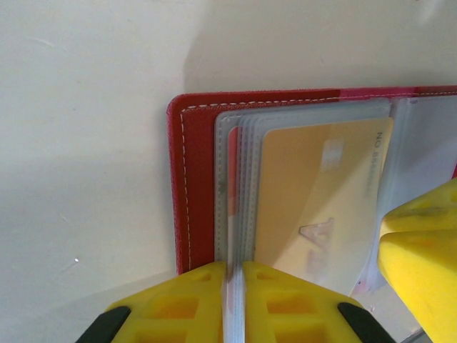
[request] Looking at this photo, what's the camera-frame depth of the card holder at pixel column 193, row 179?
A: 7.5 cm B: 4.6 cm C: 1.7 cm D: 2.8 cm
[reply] A
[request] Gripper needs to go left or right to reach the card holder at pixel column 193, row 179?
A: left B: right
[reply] A
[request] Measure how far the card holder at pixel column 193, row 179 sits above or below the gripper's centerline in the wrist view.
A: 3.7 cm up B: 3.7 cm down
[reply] A
